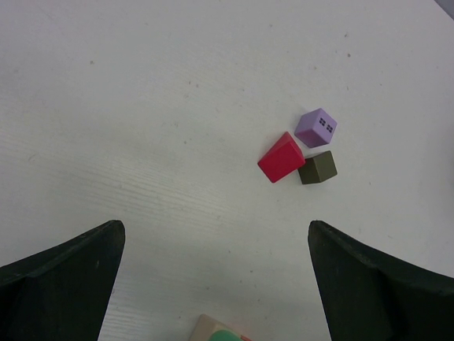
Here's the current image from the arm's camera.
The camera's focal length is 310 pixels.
If I nudge the red block at (283, 157) horizontally to increase its separation from the gripper, does it move right or left?
A. left
B. right
B
Reading the image from its top edge downward, does the tan block at (208, 326) come before the purple cube at (315, 130)?
A. yes
B. no
B
If I want a cropped picture showing the tan block at (208, 326) without the red block at (283, 157), should I cut from the left or right side?
A. left
B. right
B
Which of the tan block at (208, 326) or the red block at (283, 157) survives longer if the picture is cropped downward from its top?
A. the tan block
B. the red block
A
Would a person facing the camera need to reach to their right to get the purple cube at (315, 130)?
A. yes
B. no
B
If I drag the tan block at (208, 326) straight toward the purple cube at (315, 130), which way does it move in the image, left or right?
A. left
B. right
B
